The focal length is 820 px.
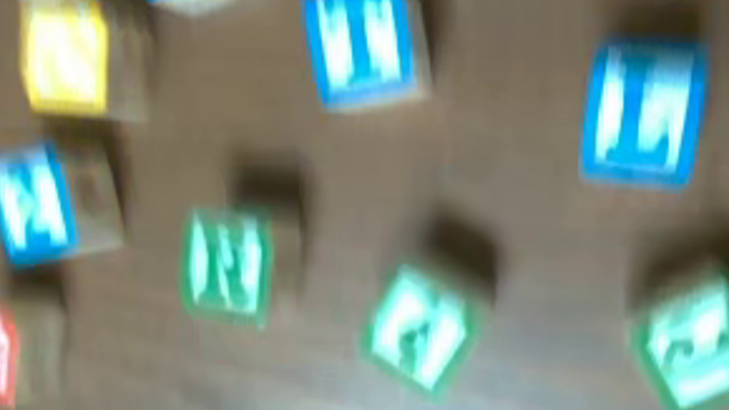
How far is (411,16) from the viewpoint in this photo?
0.812 feet

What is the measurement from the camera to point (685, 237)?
253 millimetres

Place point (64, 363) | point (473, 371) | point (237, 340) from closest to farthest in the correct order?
1. point (473, 371)
2. point (237, 340)
3. point (64, 363)

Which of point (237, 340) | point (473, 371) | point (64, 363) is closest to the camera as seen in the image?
point (473, 371)

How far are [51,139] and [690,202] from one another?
0.228 metres

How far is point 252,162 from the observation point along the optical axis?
290mm

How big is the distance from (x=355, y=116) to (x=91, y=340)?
13.5 centimetres

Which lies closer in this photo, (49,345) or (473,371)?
(473,371)

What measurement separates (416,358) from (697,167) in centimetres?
10.4

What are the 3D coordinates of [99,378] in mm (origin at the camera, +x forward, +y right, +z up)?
(312, -103, -68)

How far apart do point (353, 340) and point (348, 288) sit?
0.062ft

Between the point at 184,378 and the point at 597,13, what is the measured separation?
192 millimetres

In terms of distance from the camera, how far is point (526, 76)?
0.264 meters

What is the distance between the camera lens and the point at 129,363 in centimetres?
30.9

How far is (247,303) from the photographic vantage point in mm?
261

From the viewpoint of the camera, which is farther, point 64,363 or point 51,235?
point 64,363

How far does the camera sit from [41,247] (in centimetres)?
28.1

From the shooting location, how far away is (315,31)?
0.821 ft

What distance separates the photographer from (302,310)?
288 millimetres

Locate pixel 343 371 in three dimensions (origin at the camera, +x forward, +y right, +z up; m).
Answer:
(0.286, -0.008, -0.059)

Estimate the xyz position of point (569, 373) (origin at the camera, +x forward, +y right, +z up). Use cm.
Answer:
(26.5, 6.8, -5.6)

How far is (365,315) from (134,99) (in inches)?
4.33

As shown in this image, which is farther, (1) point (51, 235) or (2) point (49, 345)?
(2) point (49, 345)
